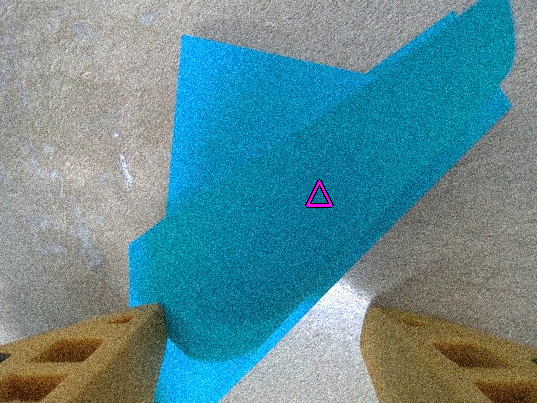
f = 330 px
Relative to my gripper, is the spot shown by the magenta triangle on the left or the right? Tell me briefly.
Right for the spot shown by the magenta triangle.

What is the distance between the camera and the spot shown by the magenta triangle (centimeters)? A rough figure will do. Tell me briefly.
I'd estimate 8 cm.

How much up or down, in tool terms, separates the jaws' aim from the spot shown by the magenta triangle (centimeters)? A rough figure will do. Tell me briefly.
Looks like 4 cm up.

